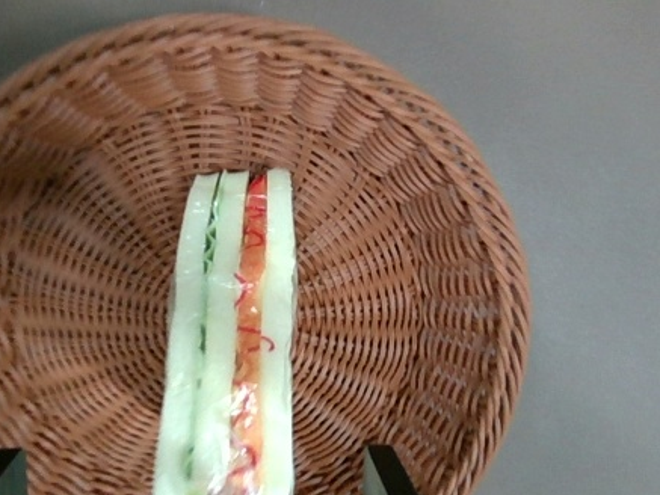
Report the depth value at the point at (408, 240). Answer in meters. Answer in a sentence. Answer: The camera is separated from the point at (408, 240) by 0.31 meters.
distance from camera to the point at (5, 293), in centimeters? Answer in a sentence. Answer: The point at (5, 293) has a depth from the camera of 28 centimeters.
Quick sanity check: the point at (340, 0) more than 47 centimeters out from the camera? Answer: No.
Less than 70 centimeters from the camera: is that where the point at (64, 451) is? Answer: Yes.
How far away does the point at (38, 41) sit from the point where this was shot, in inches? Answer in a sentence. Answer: The camera is separated from the point at (38, 41) by 11 inches.
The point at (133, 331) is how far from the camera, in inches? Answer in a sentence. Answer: In camera coordinates, the point at (133, 331) has a depth of 12 inches.
